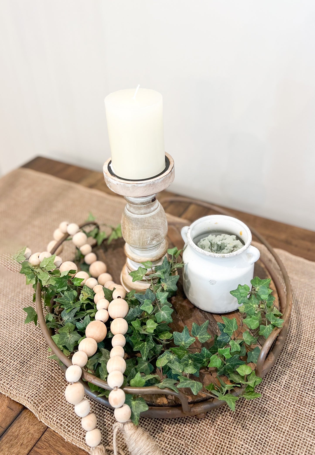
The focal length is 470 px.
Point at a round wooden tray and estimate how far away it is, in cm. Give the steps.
Location: (181, 319)
Opposite edges: (61, 361), (291, 304)
Span in the image = √((291 − 61)² + (361 − 304)²) = 237 px
Real span ≈ 33.5 cm
Distance = focal length × real span ÷ span in the image = 470 × 33.5 ÷ 237 = 66.4 cm
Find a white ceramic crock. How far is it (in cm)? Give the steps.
Location: (217, 266)
Opposite edges: (211, 312), (222, 215)
Span in the image = √((222 − 211)² + (312 − 215)²) = 98 px
Real span ≈ 14.3 cm
Distance = focal length × real span ÷ span in the image = 470 × 14.3 ÷ 98 = 68.6 cm
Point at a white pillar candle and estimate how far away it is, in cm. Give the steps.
Location: (135, 133)
Opposite edges: (132, 89), (139, 179)
Span in the image = √((139 − 132)² + (179 − 89)²) = 90 px
Real span ≈ 12.0 cm
Distance = focal length × real span ÷ span in the image = 470 × 12.0 ÷ 90 = 62.7 cm
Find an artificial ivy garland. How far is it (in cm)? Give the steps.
Location: (155, 327)
Opposite edges: (20, 271), (257, 358)
Span in the image = √((257 − 20)² + (358 − 271)²) = 252 px
Real span ≈ 34.8 cm
Distance = focal length × real span ÷ span in the image = 470 × 34.8 ÷ 252 = 64.9 cm
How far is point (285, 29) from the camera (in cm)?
78.9
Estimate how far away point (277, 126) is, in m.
0.90
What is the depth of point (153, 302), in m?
0.67
